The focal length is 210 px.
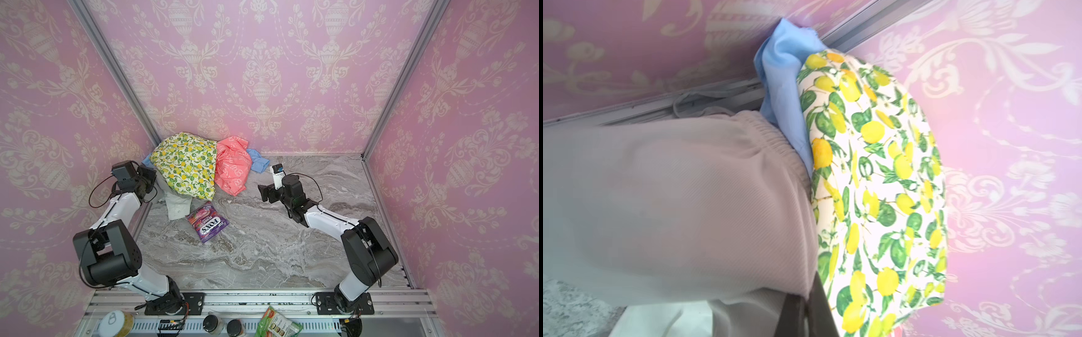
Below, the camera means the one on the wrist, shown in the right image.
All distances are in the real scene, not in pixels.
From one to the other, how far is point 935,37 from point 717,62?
0.288 metres

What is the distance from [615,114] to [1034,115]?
0.492 meters

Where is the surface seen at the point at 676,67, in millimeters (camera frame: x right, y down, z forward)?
(-128, -89, 189)

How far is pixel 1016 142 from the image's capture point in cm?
29.1

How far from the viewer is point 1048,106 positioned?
260mm

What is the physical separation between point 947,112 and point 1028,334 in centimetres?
42.4

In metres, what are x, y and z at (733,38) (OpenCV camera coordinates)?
(-0.074, -0.113, 0.187)

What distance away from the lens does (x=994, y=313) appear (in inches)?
16.58

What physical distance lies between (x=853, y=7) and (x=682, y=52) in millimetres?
217

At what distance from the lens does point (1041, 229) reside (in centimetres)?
32.0

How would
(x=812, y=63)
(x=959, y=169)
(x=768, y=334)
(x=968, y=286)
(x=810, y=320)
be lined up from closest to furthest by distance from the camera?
(x=810, y=320), (x=768, y=334), (x=812, y=63), (x=959, y=169), (x=968, y=286)

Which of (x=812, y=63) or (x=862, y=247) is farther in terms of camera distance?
(x=812, y=63)

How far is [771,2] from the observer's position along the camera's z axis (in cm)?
16.2

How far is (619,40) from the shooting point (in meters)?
0.121

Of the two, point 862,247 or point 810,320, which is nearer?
point 810,320

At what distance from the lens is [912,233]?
0.224 meters

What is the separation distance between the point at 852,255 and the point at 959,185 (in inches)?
11.28

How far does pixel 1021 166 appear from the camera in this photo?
300mm

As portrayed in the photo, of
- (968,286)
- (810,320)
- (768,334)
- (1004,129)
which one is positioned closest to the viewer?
(810,320)

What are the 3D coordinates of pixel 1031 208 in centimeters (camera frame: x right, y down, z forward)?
(32.2, 5.4, 31.6)

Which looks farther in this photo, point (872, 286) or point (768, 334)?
point (872, 286)

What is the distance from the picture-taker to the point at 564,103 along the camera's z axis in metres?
0.159

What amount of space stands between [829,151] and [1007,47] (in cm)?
27.6
